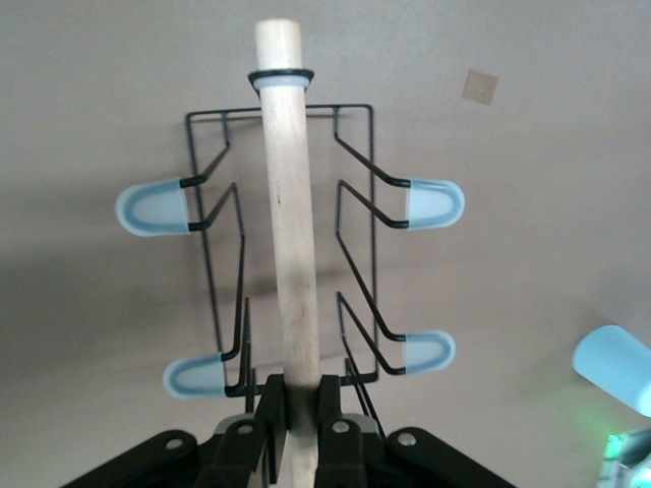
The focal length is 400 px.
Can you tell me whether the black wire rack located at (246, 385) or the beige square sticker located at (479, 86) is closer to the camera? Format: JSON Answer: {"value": "black wire rack"}
